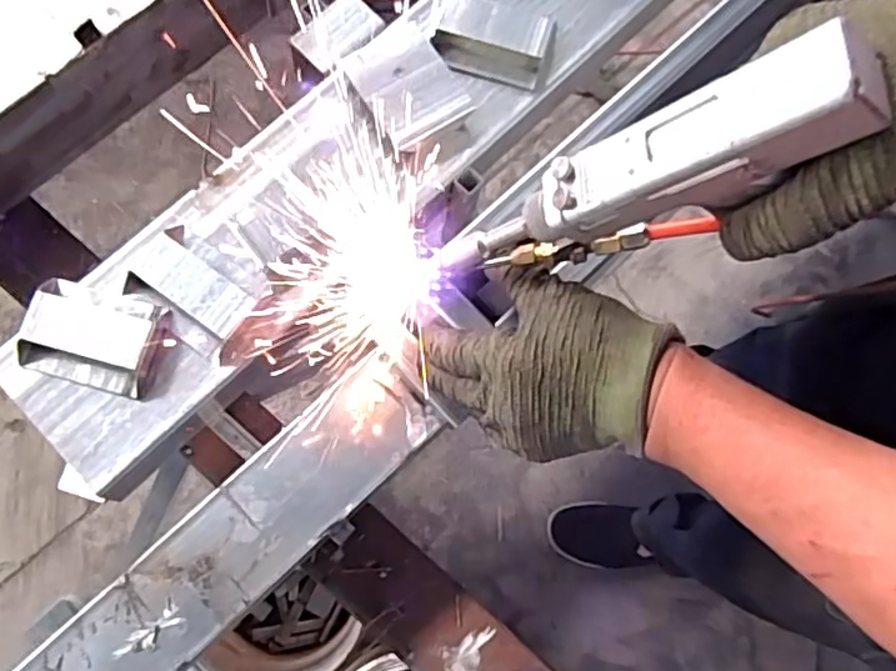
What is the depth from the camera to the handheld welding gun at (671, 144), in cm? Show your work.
Edges: (441, 272), (875, 54)
True span across the line of sight ~ 23.1 cm
Apparent span = sqrt((875 - 441)**2 + (272 - 54)**2) = 486 px
Focal length ~ 710 px
Depth = focal length * true span / apparent span = 710 * 23.1 / 486 = 33.7 cm
